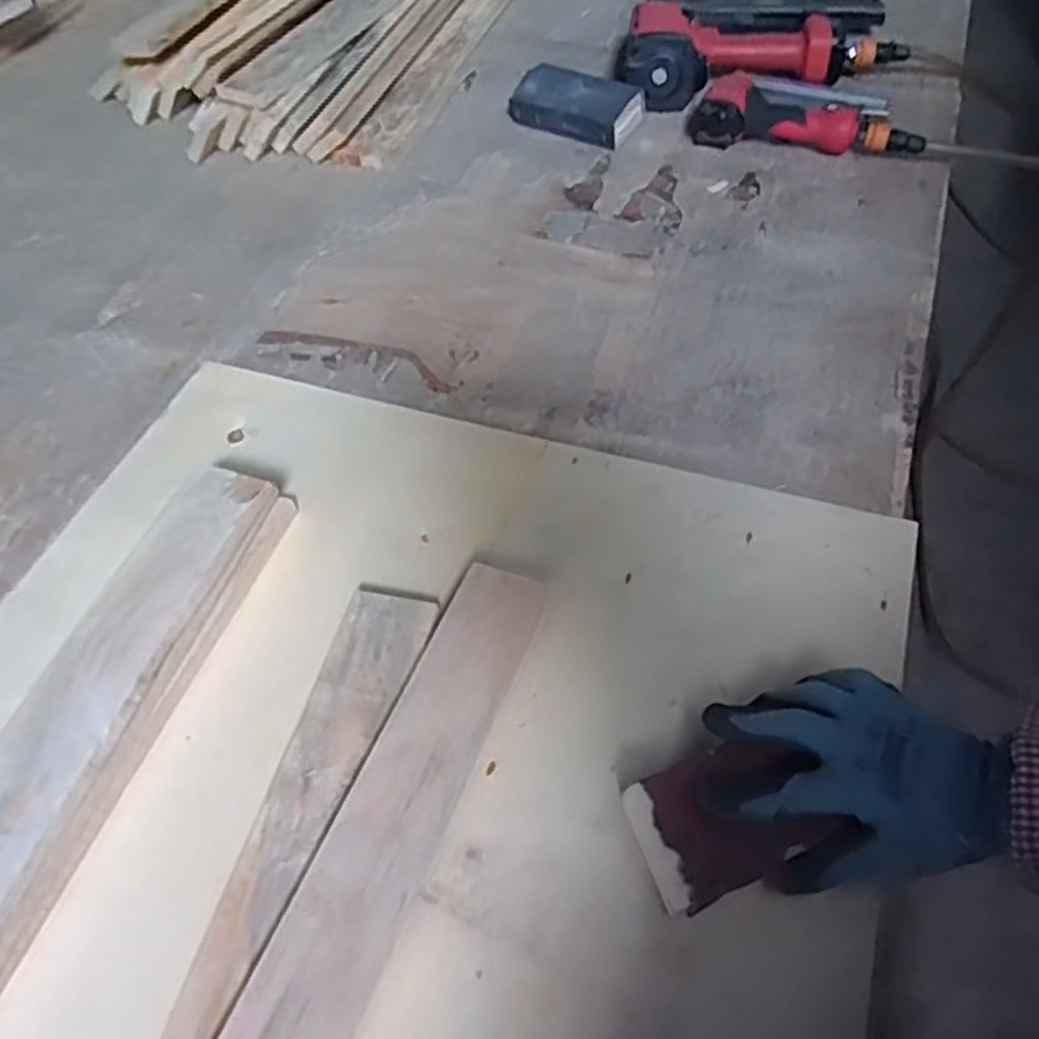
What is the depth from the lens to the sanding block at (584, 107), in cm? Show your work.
Edge pixels: (515, 89), (639, 122)
Actual size parallel to the image plane: about 14.7 cm
Size in pixels = sqrt((639 - 515)^2 + (122 - 89)^2) = 128 px
Focal length: about 780 px
Depth = focal length * actual size / size in pixels = 780 * 14.7 / 128 = 89.6 cm
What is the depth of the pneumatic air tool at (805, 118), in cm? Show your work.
Edge pixels: (685, 127), (927, 141)
Actual size parallel to the image plane: about 27.2 cm
Size in pixels = sqrt((927 - 685)^2 + (141 - 127)^2) = 242 px
Depth = focal length * actual size / size in pixels = 780 * 27.2 / 242 = 87.7 cm
